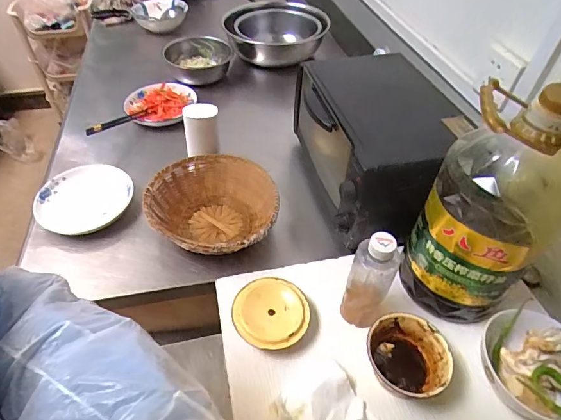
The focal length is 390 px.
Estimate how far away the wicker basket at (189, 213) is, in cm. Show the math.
Edges: (142, 204), (279, 204)
Real span ≈ 25.9 cm
Apparent span = 279 - 142 = 137 px
Distance from the camera = focal length * real span / apparent span = 390 * 25.9 / 137 = 73.7 cm
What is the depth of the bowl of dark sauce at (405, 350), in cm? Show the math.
Edges: (368, 355), (453, 355)
Real span ≈ 11.5 cm
Apparent span = 453 - 368 = 85 px
Distance from the camera = focal length * real span / apparent span = 390 * 11.5 / 85 = 52.8 cm
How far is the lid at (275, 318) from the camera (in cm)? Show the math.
Edges: (231, 313), (310, 313)
Real span ≈ 11.9 cm
Apparent span = 310 - 231 = 79 px
Distance from the camera = focal length * real span / apparent span = 390 * 11.9 / 79 = 58.7 cm
